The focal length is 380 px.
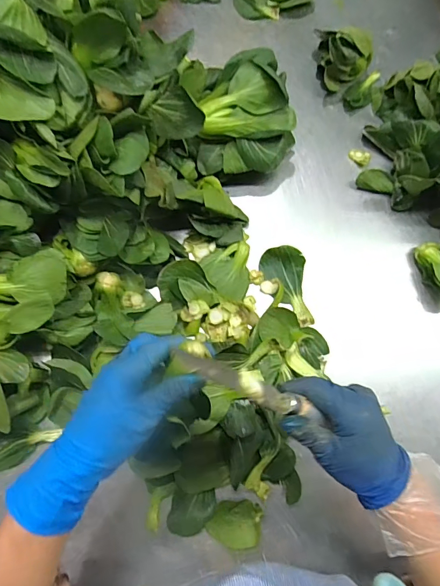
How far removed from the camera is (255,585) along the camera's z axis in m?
0.247

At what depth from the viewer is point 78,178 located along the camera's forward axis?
1.326 feet

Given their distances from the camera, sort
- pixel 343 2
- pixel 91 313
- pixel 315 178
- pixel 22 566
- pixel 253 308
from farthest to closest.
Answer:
pixel 343 2
pixel 315 178
pixel 253 308
pixel 91 313
pixel 22 566

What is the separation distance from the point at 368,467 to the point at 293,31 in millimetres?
626

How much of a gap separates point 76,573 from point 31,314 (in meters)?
0.288

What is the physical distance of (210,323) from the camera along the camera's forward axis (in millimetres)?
477

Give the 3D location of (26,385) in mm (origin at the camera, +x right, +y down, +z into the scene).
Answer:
(-218, 105, 426)

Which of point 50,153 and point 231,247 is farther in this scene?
point 231,247

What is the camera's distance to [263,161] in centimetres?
49.2

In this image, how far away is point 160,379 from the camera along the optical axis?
28.2 cm

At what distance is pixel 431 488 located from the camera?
0.994 feet

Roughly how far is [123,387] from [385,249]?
426mm

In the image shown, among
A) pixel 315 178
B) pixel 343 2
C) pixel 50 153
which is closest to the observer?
pixel 50 153

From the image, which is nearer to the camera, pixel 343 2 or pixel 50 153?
pixel 50 153

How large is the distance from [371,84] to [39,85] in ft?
1.517

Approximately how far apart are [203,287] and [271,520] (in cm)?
28.4

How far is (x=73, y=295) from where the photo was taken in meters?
0.442

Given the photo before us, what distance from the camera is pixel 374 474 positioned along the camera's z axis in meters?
0.292

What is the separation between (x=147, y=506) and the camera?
0.431 m

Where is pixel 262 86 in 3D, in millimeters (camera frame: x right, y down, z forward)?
(51, -251, 461)

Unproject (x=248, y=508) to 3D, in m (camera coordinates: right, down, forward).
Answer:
(0.033, 0.248, 0.434)

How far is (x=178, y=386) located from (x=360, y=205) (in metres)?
0.394

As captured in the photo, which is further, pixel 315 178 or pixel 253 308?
pixel 315 178
